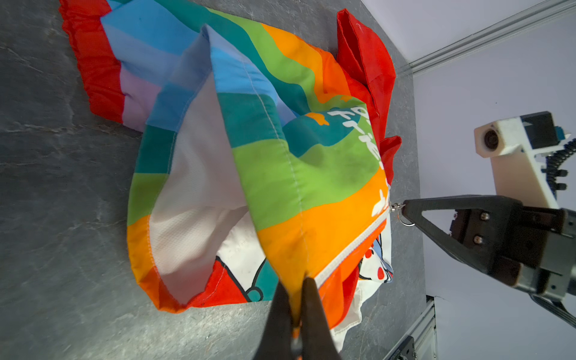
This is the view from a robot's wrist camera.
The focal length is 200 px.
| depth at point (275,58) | 9.6 in |
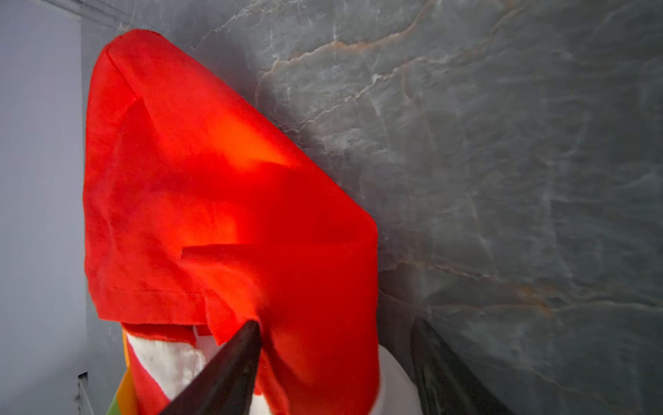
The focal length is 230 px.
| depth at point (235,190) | 4.7 in |
